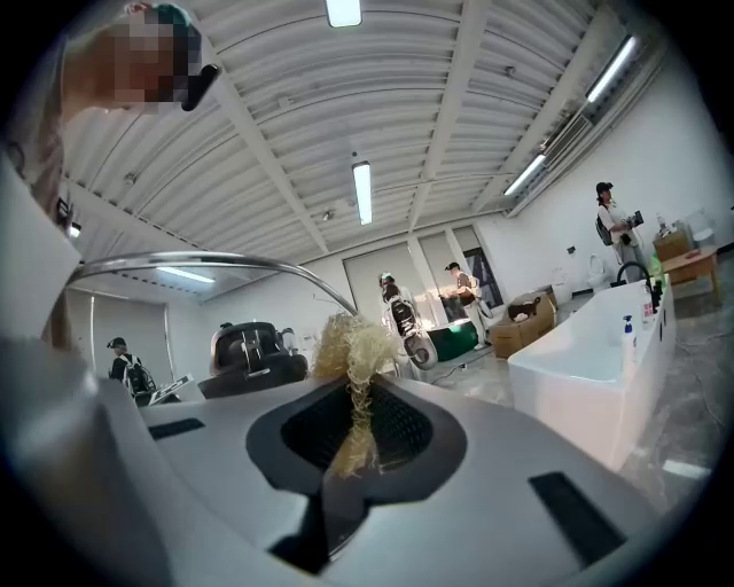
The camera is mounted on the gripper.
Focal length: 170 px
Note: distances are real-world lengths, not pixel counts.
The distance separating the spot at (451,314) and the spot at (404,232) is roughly 2.14 metres.
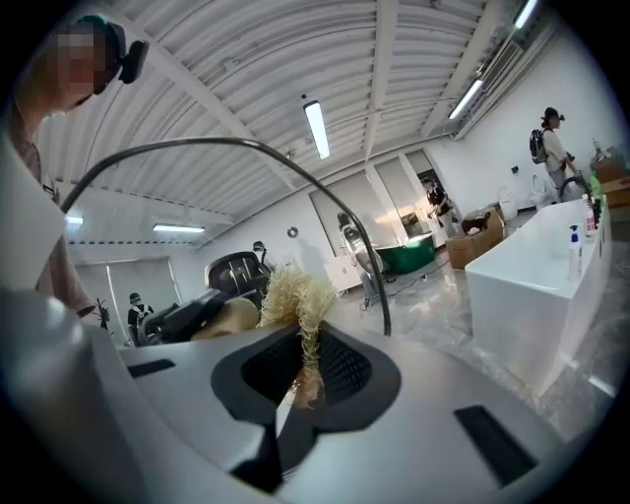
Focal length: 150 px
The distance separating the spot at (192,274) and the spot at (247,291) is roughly 4.75 metres.
